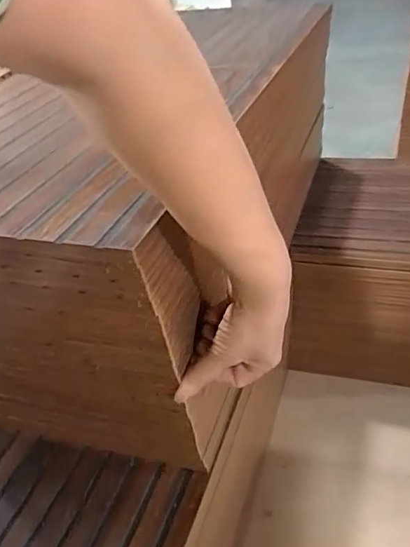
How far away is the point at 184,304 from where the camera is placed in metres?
0.385

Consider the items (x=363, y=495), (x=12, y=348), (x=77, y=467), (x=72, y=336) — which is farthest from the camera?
(x=363, y=495)

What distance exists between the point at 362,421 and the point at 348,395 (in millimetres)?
59

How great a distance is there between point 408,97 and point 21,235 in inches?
60.08

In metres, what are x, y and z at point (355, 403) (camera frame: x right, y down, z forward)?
(0.288, 0.249, 0.858)

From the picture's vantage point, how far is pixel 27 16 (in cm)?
19.0

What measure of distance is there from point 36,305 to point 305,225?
1.822 feet

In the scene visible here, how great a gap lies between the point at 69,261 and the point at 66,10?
177mm

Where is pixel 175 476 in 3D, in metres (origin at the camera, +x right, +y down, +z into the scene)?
(-0.031, 0.217, 0.487)

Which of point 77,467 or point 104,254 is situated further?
point 77,467

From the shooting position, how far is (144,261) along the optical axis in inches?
12.43

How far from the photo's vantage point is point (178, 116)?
0.765 feet

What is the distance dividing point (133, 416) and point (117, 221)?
0.709 feet

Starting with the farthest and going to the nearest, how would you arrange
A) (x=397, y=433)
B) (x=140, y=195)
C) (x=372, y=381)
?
(x=372, y=381)
(x=397, y=433)
(x=140, y=195)

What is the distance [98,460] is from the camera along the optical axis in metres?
0.516

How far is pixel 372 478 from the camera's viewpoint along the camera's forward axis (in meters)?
0.740

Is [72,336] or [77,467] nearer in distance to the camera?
[72,336]

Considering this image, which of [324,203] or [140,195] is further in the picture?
[324,203]

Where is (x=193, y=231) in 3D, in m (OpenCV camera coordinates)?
(-0.007, -0.026, 0.301)

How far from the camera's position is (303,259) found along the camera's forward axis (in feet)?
2.530

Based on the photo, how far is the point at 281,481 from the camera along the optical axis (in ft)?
2.513

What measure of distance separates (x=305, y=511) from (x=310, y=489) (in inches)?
1.54

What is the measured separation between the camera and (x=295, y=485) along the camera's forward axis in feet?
2.477
